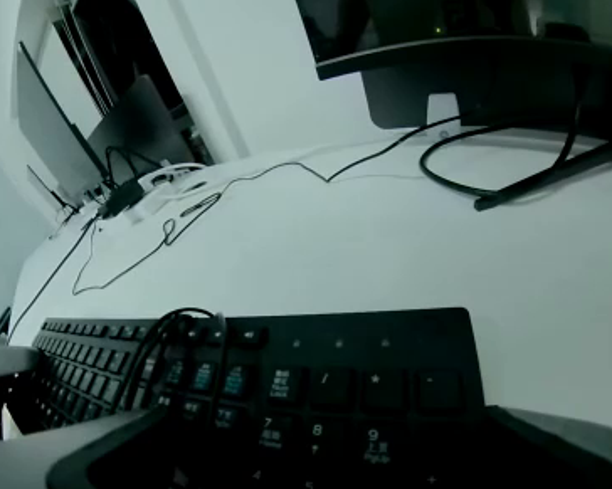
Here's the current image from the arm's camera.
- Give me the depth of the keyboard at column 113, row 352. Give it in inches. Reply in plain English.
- Measured from the camera, the keyboard at column 113, row 352 is 5.4 inches away.
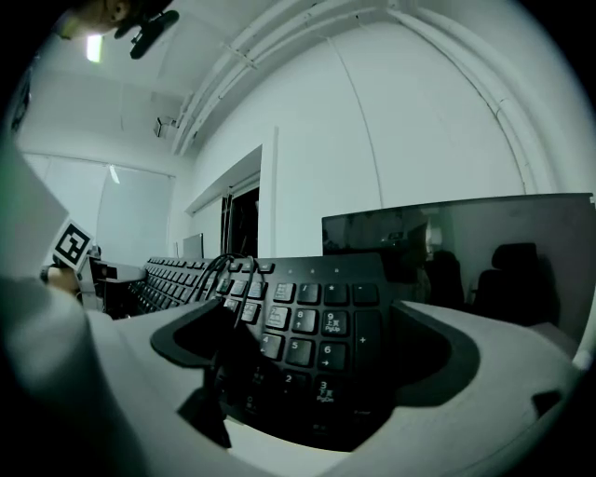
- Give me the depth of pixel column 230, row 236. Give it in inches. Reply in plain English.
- Measured from the camera, pixel column 230, row 236 is 52.2 inches away.
